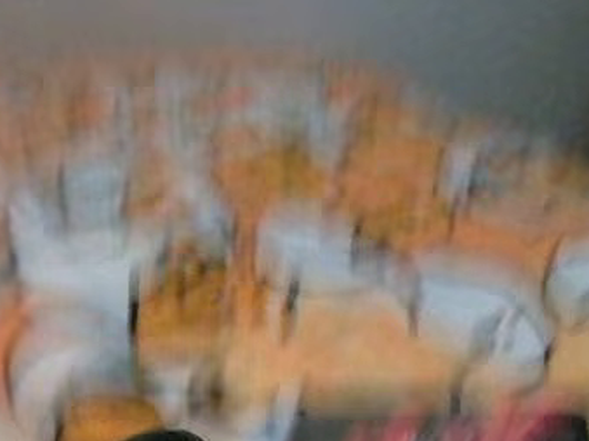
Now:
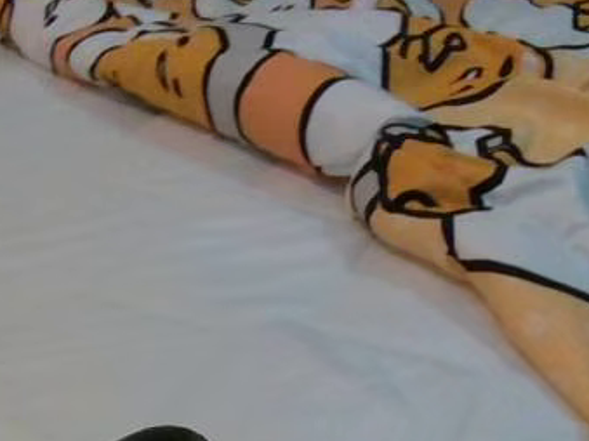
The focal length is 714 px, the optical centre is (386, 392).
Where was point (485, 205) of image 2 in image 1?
out of view
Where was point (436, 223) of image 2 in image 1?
out of view
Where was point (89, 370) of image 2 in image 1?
out of view
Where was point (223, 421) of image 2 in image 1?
out of view
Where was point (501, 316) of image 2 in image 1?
out of view
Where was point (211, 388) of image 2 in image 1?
out of view
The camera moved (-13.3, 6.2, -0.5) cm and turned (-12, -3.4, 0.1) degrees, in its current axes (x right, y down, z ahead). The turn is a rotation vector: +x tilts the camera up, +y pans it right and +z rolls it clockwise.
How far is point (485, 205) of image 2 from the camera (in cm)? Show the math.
In image 1: out of view, so can't triangulate
Depth by eye ≈ 33.1 cm
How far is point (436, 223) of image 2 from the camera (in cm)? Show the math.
In image 1: out of view, so can't triangulate
Depth by eye ≈ 31.9 cm
